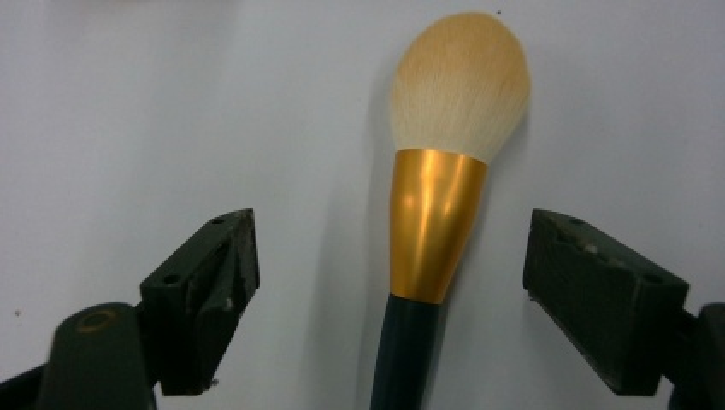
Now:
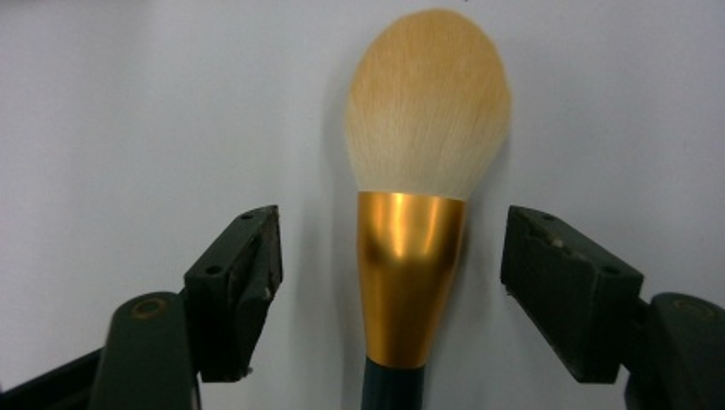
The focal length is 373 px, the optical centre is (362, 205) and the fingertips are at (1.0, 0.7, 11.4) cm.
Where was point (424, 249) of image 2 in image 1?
[448, 199]
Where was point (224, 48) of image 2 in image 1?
[292, 40]
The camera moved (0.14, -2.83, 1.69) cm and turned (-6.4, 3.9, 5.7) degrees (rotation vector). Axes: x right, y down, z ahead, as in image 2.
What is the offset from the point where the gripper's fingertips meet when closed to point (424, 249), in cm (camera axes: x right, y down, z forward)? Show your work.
Same point in image 1: (448, 199)
Lens distortion: small
Corrected for the turn = (448, 199) rotated by (6.4, -3.9, -5.7) degrees = (419, 150)
Shift in y = 150 − 249 = -99 px
Pixels from centre = 150 − 205 = -55 px
Depth = (focal length × move down − pixels from centre × move ahead) ÷ shift = (373 × (-2.83) − (-55) × 1.69) ÷ (-99) = (-1055.59 − (-92.95)) ÷ (-99) = -962.64 ÷ (-99) = 9.7 cm
Right of the camera = (x − centre x) × depth ÷ focal length = (424 − 362) × 9.7 ÷ 373 = 1.6 cm
Down from the camera = (y − centre y) × depth ÷ focal length = (249 − 205) × 9.7 ÷ 373 = 1.1 cm
Offset = (right, down, depth) − fingertips = (1.6, 1.1, 9.7) − (1.0, 0.7, 11.4) = (0.6, 0.4, -1.7) cm
If I closed now, would that point be between the fingertips? yes
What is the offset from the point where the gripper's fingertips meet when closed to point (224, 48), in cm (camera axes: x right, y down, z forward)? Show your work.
Same point in image 1: (292, 40)
Lens distortion: small
Corrected for the turn = (292, 40) rotated by (6.4, -3.9, -5.7) degrees = (241, -6)
Shift in y = -6 − 48 = -54 px
Pixels from centre = -6 − 205 = -211 px
Depth = (focal length × move down − pixels from centre × move ahead) ÷ shift = (373 × (-2.83) − (-211) × 1.69) ÷ (-54) = (-1055.59 − (-356.59)) ÷ (-54) = -699 ÷ (-54) = 12.9 cm
Right of the camera = (x − centre x) × depth ÷ focal length = (224 − 362) × 12.9 ÷ 373 = -4.8 cm
Down from the camera = (y − centre y) × depth ÷ focal length = (48 − 205) × 12.9 ÷ 373 = -5.4 cm
Offset = (right, down, depth) − fingertips = (-4.8, -5.4, 12.9) − (1.0, 0.7, 11.4) = (-5.8, -6.1, 1.5) cm
If I closed now, would that point be between the fingertips? no
